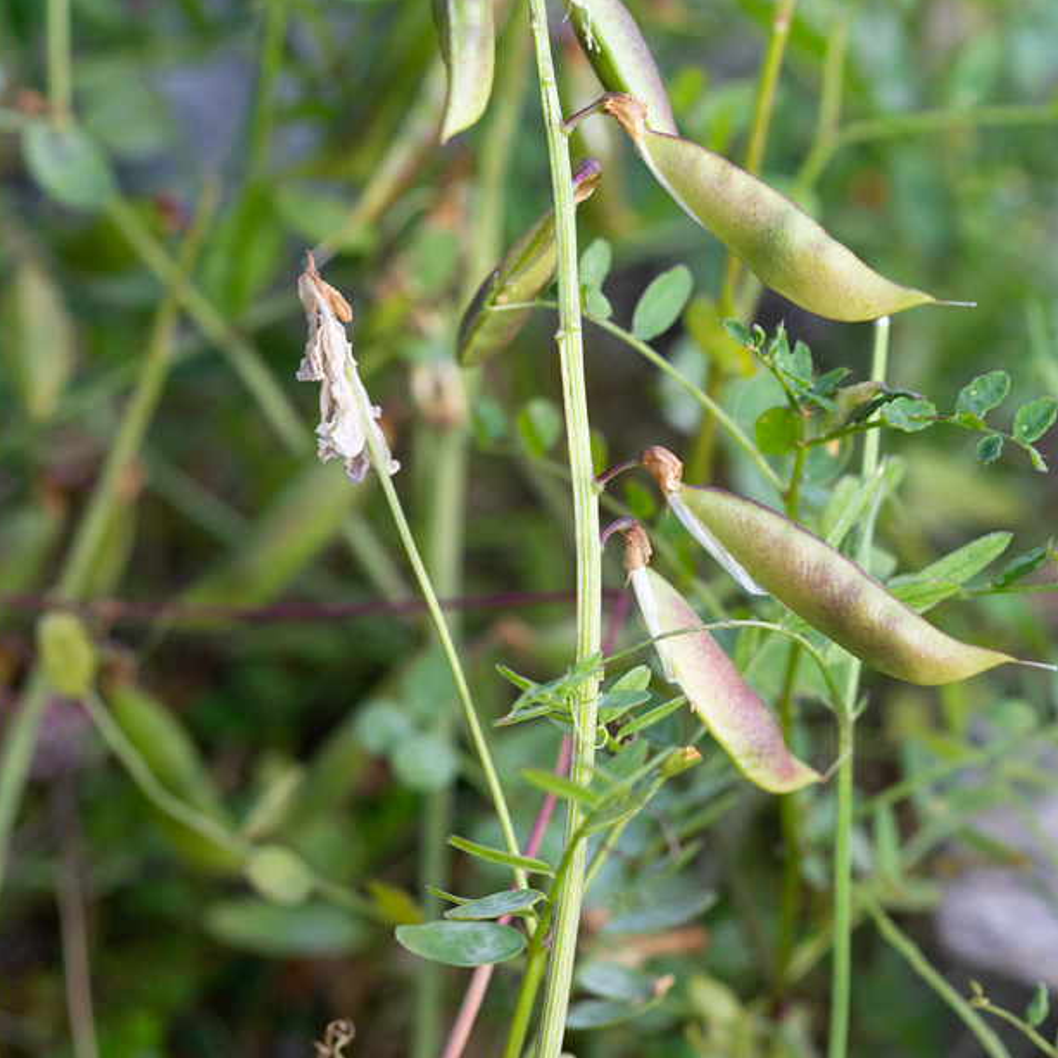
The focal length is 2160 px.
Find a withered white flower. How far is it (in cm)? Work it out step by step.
Pixel: (337, 380)
Endpoints: (306, 256), (363, 478)
Span in the image = sqrt((363 - 306)**2 + (478 - 256)**2) = 229 px
Physical span ~ 1.5 cm
Depth = focal length * physical span / span in the image = 2160 * 1.5 / 229 = 14.1 cm
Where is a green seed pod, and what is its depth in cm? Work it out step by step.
Pixel: (822, 584)
Endpoints: (644, 463), (1050, 667)
Span in the image = sqrt((1050 - 644)**2 + (667 - 463)**2) = 454 px
Physical span ~ 3.0 cm
Depth = focal length * physical span / span in the image = 2160 * 3.0 / 454 = 14.3 cm
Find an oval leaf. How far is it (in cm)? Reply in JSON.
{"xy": [461, 941], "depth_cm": 14.5}
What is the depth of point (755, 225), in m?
0.142
